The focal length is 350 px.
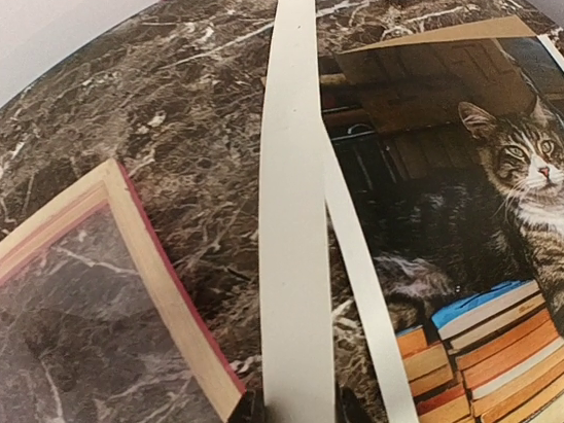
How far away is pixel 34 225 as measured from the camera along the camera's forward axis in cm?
21.9

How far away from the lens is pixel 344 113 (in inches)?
9.82

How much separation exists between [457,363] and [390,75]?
218 millimetres

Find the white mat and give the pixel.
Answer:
(293,226)

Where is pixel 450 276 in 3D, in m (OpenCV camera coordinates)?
(0.104, 0.040, 0.200)

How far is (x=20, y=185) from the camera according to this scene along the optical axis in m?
0.259

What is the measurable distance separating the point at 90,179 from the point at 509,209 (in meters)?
0.300

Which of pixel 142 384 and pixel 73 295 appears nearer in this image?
pixel 142 384

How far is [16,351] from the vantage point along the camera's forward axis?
203mm

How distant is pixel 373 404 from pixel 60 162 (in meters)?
0.301

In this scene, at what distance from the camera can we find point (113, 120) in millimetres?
273

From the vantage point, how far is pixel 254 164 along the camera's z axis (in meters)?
0.245

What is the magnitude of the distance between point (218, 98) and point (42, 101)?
7.91 inches

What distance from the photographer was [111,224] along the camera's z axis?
0.773 ft

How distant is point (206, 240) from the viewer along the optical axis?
0.741 ft

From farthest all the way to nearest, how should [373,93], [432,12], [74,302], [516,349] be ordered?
[432,12], [373,93], [74,302], [516,349]

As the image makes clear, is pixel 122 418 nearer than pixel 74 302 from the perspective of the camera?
Yes

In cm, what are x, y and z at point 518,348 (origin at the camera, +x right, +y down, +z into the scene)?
(14.9, 8.6, 17.7)
